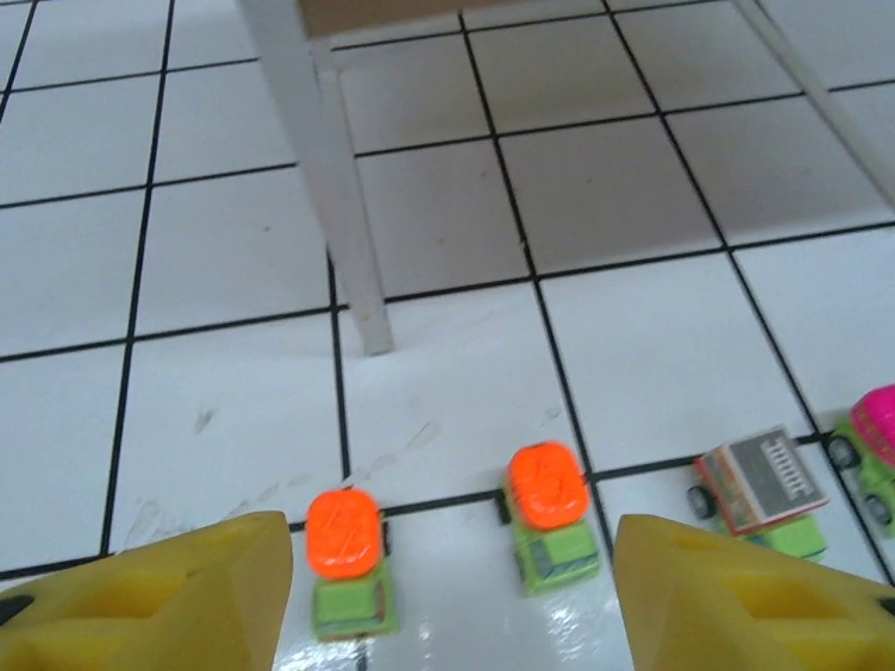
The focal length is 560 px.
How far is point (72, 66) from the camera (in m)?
0.364
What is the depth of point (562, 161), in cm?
31.0
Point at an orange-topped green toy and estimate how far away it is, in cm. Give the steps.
Pixel: (541, 496)
Edges: (526, 448), (568, 583)
Size in pixels = √((568 - 526)² + (583 - 448)²) = 141 px
Actual size ≈ 5.1 cm
Distance from the camera = focal length · actual size / size in pixels = 560 · 5.1 / 141 = 20.3 cm
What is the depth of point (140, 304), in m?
0.275
